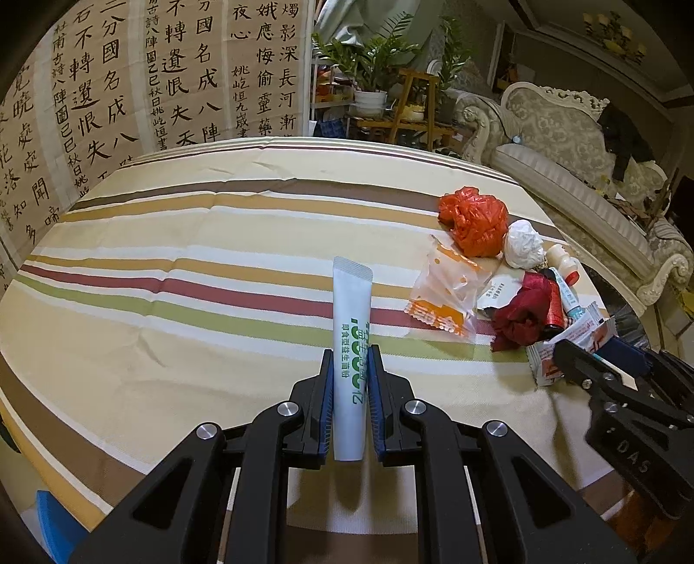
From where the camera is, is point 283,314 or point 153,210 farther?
point 153,210

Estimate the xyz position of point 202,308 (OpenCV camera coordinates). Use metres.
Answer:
(-0.094, 0.010, 0.150)

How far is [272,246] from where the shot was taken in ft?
0.635

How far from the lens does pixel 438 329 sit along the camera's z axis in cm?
15.7

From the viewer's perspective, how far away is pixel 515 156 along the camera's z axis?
46.44 inches

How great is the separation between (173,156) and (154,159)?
56 millimetres

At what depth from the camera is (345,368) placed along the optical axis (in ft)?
0.351

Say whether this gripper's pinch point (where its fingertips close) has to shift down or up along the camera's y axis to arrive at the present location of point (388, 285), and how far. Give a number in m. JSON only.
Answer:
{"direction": "up", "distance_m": 0.040}

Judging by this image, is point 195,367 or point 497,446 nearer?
point 497,446

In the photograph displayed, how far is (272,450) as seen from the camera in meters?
0.059

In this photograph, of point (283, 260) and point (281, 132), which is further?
point (281, 132)

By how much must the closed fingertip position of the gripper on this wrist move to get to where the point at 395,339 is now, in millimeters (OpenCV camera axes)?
(26, -8, 19)

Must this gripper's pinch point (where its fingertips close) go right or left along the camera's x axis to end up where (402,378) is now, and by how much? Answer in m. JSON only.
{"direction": "right", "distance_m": 0.020}

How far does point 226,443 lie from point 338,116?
60.79 inches

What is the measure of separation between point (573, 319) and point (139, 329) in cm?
32.3

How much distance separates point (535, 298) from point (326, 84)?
62.54 inches

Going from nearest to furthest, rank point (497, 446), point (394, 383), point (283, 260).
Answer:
point (497, 446) < point (394, 383) < point (283, 260)

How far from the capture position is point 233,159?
0.312 metres

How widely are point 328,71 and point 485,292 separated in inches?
67.73

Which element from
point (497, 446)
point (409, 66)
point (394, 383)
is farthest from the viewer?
point (409, 66)

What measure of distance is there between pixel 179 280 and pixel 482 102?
176.2 centimetres

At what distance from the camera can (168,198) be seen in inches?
9.44

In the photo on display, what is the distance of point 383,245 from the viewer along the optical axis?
0.670ft

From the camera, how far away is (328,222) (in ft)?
0.715

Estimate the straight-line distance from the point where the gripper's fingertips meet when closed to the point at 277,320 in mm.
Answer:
51

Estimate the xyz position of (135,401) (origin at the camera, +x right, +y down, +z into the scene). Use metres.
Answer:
(-0.121, 0.061, 0.103)

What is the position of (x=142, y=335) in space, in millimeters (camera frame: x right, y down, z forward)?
(-133, 28, 130)
